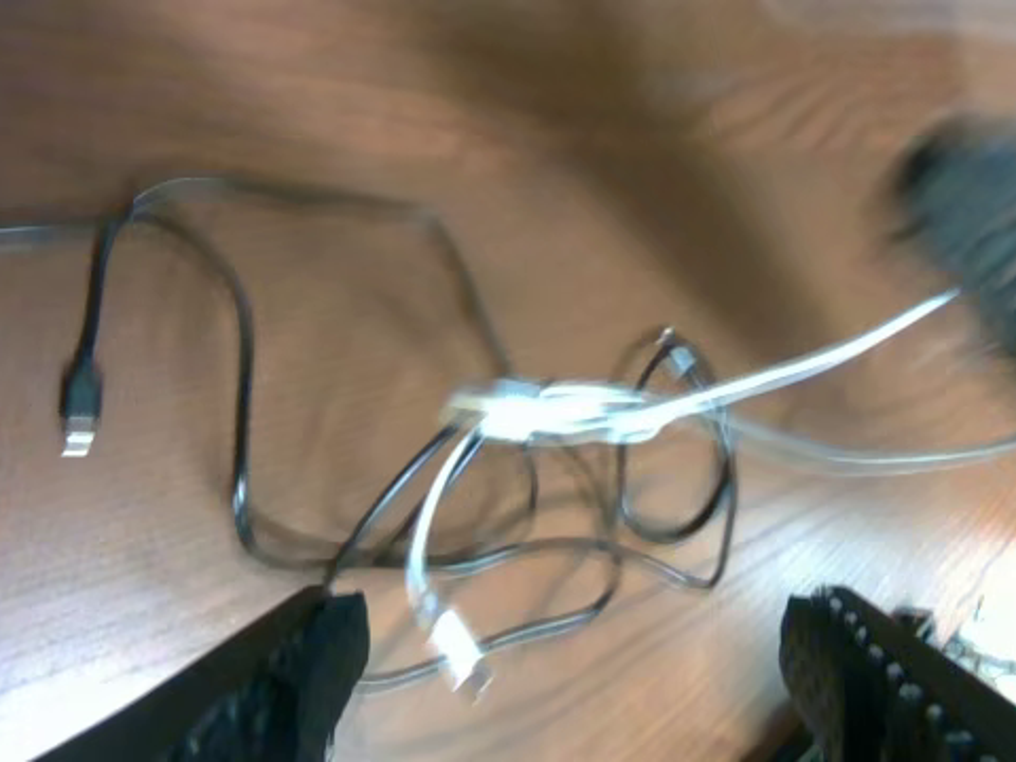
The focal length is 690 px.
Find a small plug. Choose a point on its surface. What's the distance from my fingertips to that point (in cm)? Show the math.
Where the fingertips would meet: pixel (571, 625), depth: about 9.5 cm
Small plug: pixel (81, 388), depth: about 22.3 cm
Ahead = object depth - fingertip depth = 22.3 - 9.5 = 12.8 cm
Right of the fingertips: about -16.2 cm
Down from the fingertips: about -3.2 cm
Straight-line distance = sqrt(ahead^2 + right^2 + down^2) = sqrt(12.8^2 + (-16.2)^2 + (-3.2)^2) = 20.9 cm
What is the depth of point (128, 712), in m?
0.061
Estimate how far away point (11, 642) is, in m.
0.208
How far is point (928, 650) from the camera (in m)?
0.074
